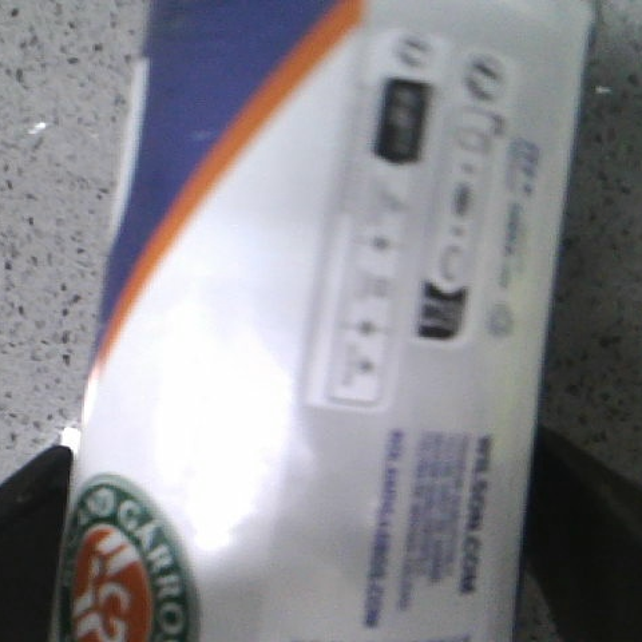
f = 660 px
In this image, how far are the gripper's fingertips from the can at (333,333) in metres?
0.051 m
